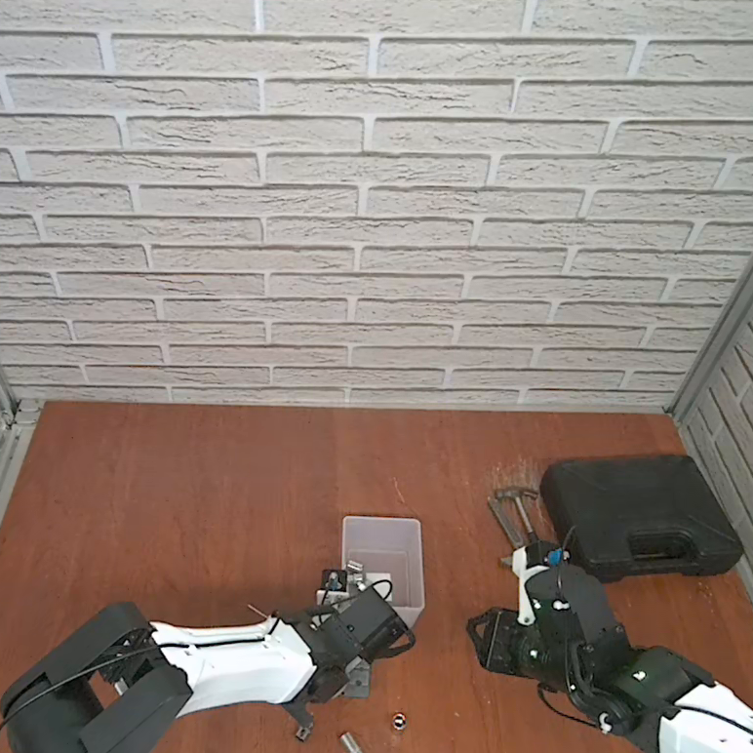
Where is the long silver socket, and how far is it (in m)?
(350, 745), 0.860 m
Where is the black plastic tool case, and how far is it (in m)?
(609, 517), 1.014 m
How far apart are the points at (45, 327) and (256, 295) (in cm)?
34.8
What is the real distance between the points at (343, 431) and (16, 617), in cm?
58.6
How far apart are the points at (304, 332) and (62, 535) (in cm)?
49.5
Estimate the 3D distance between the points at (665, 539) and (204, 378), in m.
0.768
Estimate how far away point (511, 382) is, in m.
1.228
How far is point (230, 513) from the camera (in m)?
1.096
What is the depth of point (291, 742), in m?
0.871
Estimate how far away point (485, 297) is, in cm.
109.6
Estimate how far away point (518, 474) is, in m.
1.146
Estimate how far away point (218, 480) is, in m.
1.129
